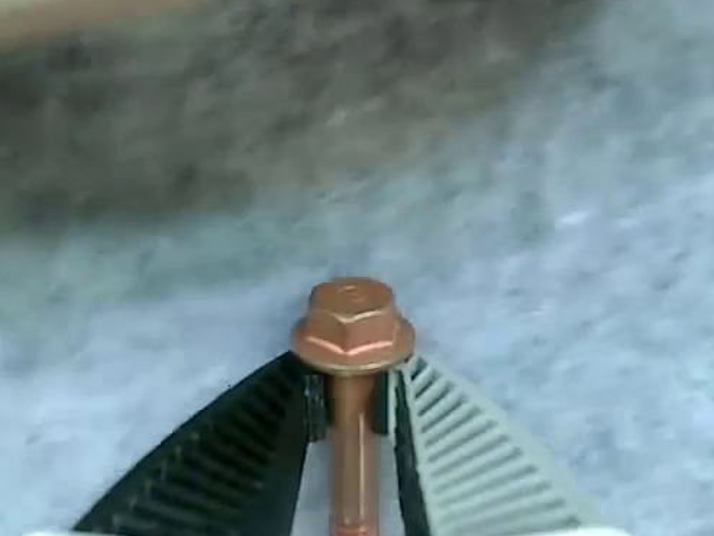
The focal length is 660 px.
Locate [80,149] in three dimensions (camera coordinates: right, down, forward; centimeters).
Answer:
(-4.1, -1.8, 9.8)

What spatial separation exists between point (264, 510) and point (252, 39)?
2.50 inches

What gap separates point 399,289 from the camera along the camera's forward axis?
108mm

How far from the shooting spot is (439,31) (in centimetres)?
8.9

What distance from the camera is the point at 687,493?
127 millimetres

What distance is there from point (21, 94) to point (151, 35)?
0.070 feet

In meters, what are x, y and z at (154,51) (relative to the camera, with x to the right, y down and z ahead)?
(-0.029, -0.031, 0.092)

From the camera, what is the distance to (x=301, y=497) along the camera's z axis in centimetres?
12.8

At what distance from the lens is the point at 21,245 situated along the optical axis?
10.6 centimetres

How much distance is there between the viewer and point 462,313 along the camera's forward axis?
0.11 meters

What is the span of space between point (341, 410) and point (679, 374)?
0.194 ft

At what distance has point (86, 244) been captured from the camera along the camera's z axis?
0.11m

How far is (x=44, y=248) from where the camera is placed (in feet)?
0.35
